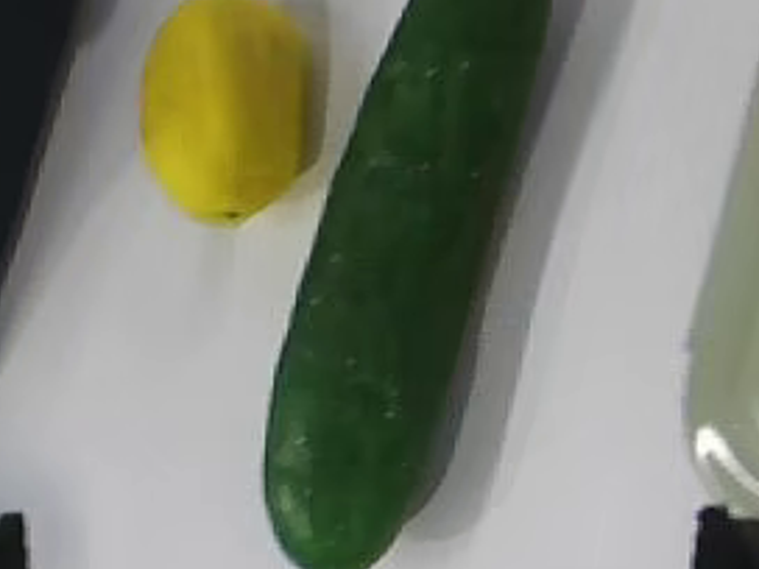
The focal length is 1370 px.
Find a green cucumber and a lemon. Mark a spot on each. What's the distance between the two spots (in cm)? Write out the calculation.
Green cucumber: pixel (378, 330), depth: about 33.7 cm
Lemon: pixel (224, 93), depth: about 38.0 cm
Offset across the image: about 7.8 cm
Depth offset = 38.0 - 33.7 = 4.3 cm
Distance = sqrt(offset across the image^2 + depth offset^2) = sqrt(7.8^2 + 4.3^2) = 8.9 cm
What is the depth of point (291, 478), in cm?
34.3
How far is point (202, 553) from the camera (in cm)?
42.3
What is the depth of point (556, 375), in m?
0.35
